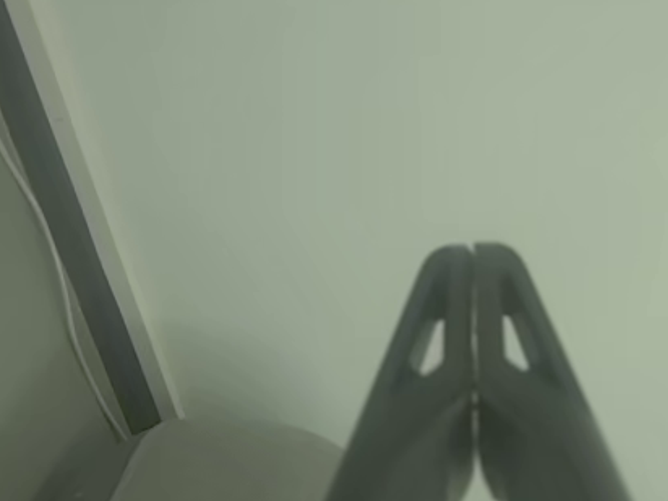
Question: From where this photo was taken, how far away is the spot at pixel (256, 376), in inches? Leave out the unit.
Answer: 39.7

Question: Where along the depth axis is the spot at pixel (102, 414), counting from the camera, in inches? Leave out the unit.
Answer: 40.5

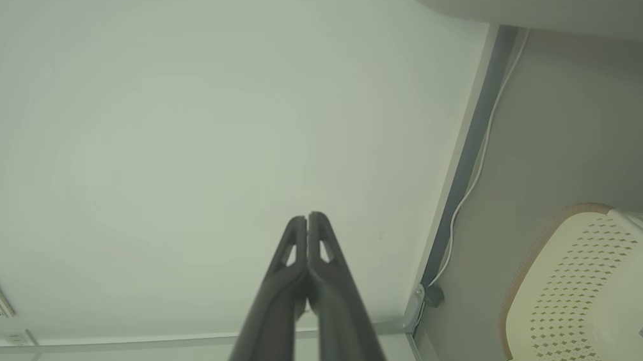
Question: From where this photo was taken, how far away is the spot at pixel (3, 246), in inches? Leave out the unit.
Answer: 29.1

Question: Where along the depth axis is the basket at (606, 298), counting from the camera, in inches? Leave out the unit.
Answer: 19.0

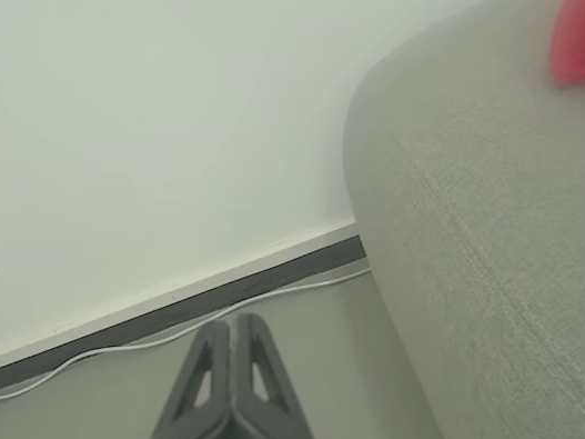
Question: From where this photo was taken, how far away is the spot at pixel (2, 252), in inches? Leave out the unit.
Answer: 30.6

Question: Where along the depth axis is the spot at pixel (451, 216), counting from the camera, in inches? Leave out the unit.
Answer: 13.4

